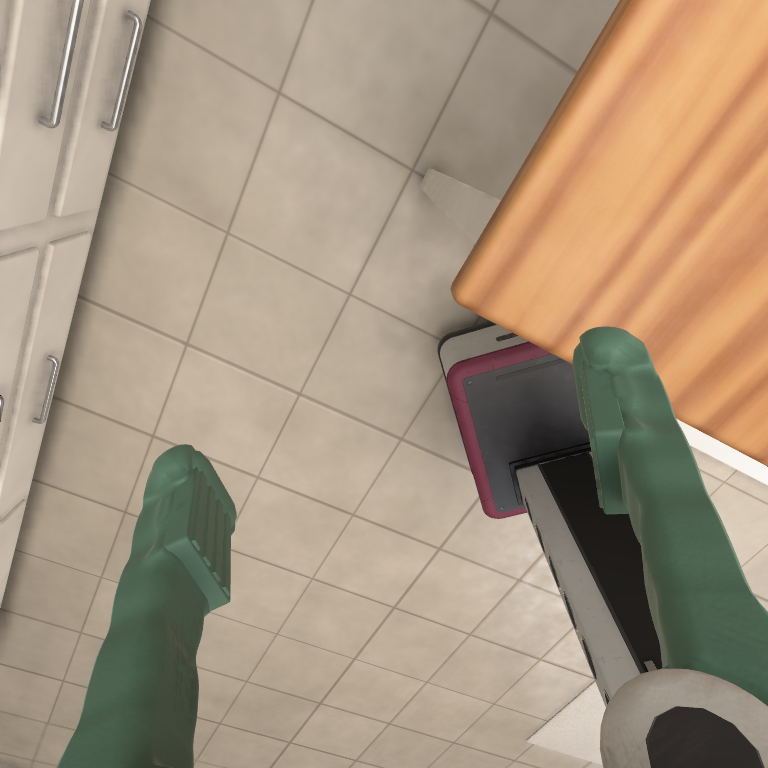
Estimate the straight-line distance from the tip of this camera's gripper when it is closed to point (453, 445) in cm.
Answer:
121.1

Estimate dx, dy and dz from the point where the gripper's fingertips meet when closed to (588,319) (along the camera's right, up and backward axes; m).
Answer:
(0.135, 0.056, -0.185)

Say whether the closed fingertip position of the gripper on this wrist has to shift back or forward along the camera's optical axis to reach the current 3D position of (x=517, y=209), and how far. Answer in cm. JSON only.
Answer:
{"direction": "forward", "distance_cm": 15.4}

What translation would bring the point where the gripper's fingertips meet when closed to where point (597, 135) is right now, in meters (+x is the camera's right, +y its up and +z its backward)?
(0.119, 0.154, -0.137)

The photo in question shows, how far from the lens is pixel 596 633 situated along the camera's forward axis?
0.687m

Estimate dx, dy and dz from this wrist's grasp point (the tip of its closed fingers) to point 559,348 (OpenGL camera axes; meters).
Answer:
(0.119, 0.038, -0.195)

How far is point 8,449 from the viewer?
42.72 inches

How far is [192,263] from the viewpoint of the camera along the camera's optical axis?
1093mm

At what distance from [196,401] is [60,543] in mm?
702

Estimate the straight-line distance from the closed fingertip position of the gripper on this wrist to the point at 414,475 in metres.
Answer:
1.257

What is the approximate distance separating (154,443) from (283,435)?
354mm

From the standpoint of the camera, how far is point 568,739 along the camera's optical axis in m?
1.954

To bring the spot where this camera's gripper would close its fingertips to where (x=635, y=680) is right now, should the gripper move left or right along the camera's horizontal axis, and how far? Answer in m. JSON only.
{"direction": "right", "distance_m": 0.025}

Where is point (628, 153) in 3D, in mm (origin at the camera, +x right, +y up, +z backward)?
(141, 133, -276)

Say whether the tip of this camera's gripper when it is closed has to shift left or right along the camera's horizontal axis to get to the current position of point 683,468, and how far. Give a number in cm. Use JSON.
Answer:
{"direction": "right", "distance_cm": 4.8}

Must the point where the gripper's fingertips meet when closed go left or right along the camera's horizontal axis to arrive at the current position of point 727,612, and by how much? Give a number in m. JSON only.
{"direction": "right", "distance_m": 0.039}

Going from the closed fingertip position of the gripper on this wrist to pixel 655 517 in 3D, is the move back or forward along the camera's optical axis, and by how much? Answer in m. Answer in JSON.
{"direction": "back", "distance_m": 0.063}

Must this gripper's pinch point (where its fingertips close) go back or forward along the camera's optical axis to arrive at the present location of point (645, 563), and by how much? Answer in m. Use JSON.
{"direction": "back", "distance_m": 0.064}

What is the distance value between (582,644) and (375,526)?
0.776 m

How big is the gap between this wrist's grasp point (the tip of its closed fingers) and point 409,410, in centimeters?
113.8
